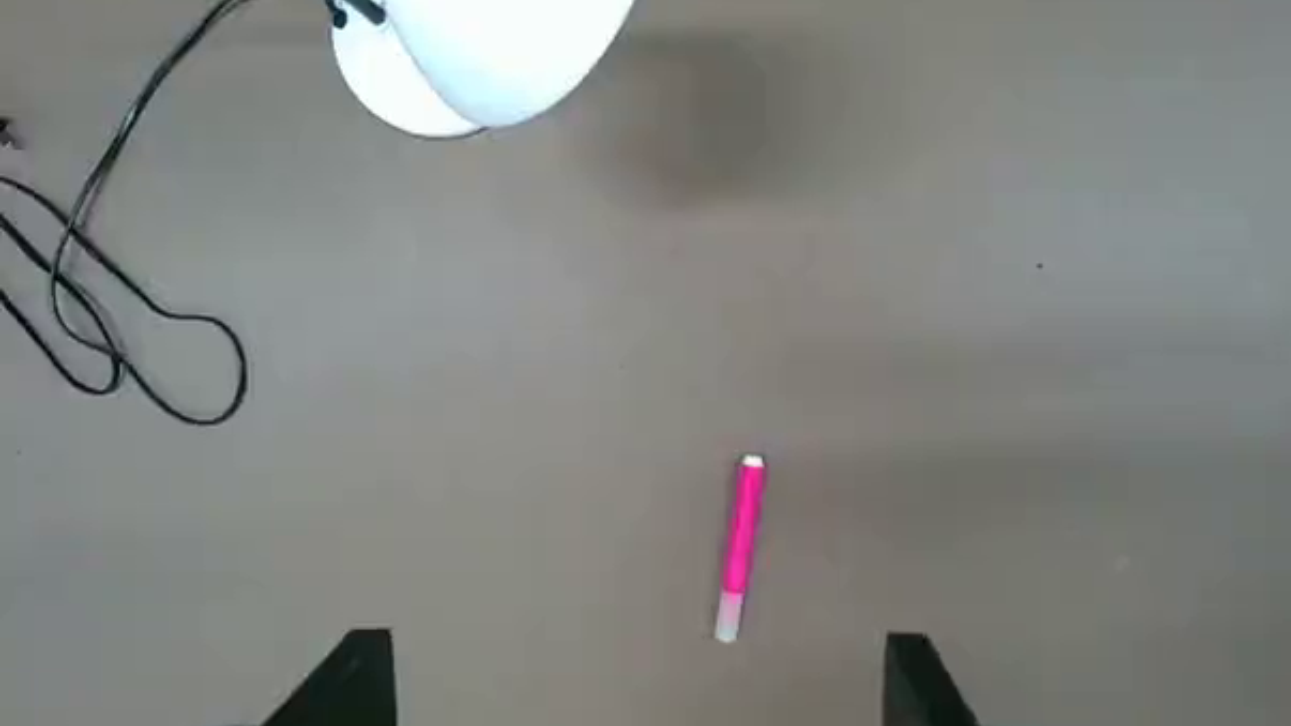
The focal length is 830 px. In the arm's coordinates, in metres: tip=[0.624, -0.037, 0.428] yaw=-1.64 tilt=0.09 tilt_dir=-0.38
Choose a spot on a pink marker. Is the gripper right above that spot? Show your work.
Pink marker: at (739, 547)
Going straight down, the gripper lands at: (670, 425)
Error right in the picture ≈ 0.047 m
Error up in the picture ≈ -0.085 m
Picture right, in the arm's axes = (cos(yaw), sin(yaw)) = (cos(-1.64), sin(-1.64)) = (-0.069, -0.998)
Picture up, in the arm's axes = (-sin(yaw), cos(yaw)) = (0.998, -0.069)
Move = error right * picture right + error up * picture up = 0.047 * (-0.069, -0.998) + (-0.085) * (0.998, -0.069) = (-0.088, -0.041) m
Goal = tip + move = (0.624, -0.037) + (-0.088, -0.041) = (0.536, -0.078) m
Distance to move = sqrt((-0.088)^2 + (-0.041)^2) = 0.097 m
Lined up (within 0.02 m)? 0.097 >= 0.02, so no
